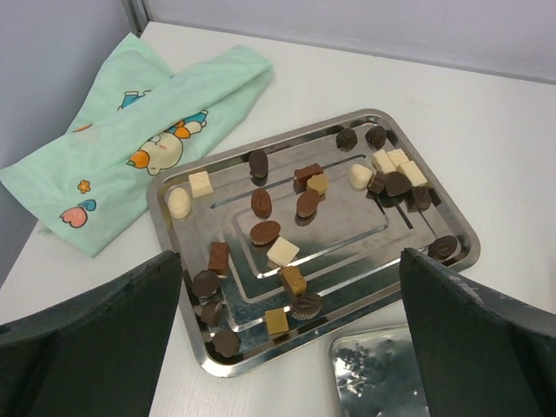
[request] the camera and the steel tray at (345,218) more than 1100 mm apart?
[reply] No.
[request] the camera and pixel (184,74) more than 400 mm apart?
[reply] Yes.
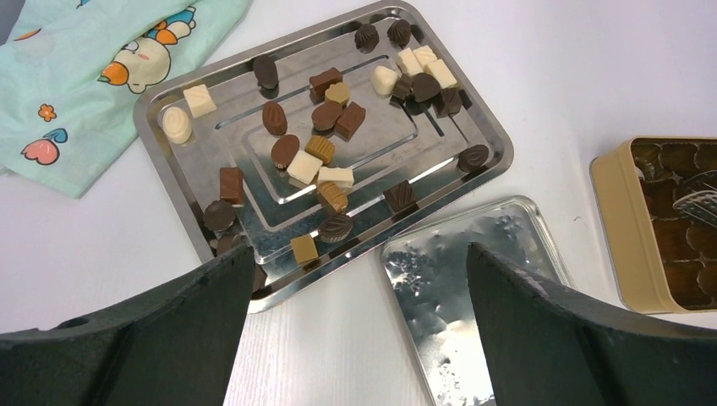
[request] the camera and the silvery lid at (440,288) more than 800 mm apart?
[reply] No.
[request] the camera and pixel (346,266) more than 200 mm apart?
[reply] Yes.
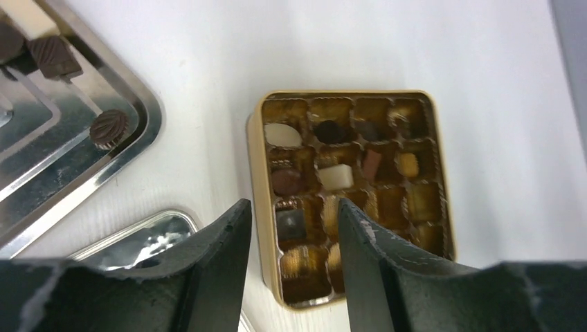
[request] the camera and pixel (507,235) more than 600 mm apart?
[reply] No.
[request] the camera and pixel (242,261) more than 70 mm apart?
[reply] Yes.
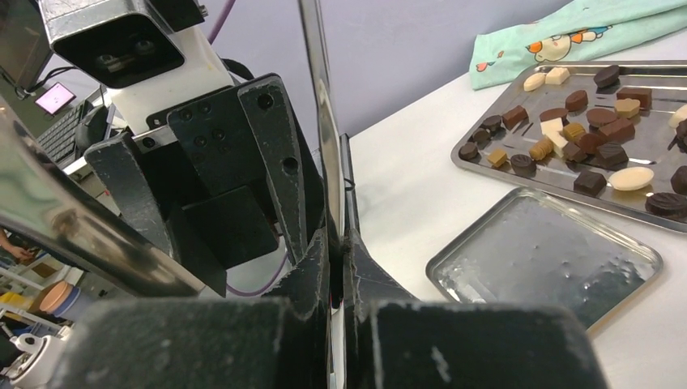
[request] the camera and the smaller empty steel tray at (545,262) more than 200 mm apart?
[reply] Yes.
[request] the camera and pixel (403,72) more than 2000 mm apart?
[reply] No.
